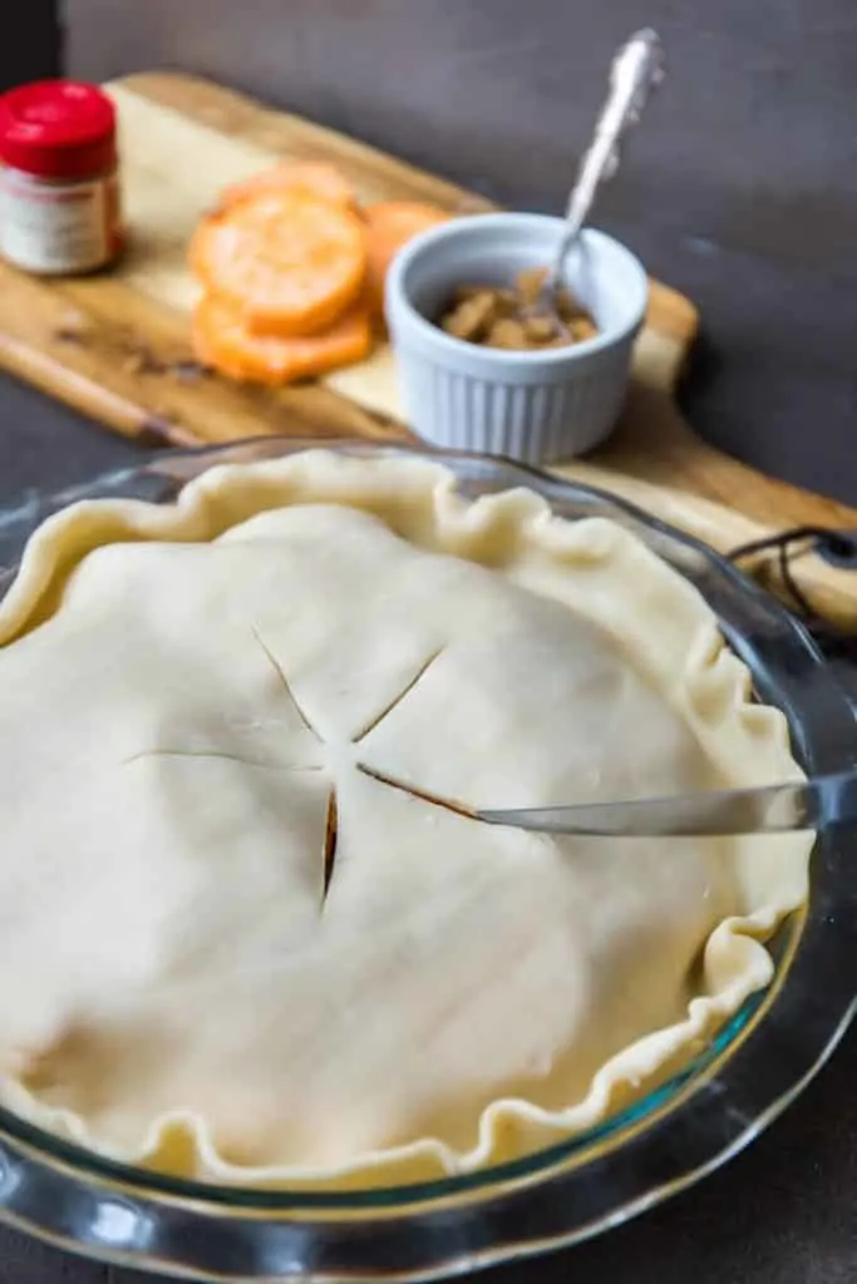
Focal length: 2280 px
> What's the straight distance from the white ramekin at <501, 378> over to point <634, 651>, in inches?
4.9 in
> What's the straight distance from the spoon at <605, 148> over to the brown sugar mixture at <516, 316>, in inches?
2.5 in
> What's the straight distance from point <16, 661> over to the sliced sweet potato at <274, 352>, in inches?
8.1 in
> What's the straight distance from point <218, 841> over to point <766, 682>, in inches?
6.2 in
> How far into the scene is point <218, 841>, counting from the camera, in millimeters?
556 mm
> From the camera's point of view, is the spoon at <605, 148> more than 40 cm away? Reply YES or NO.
YES
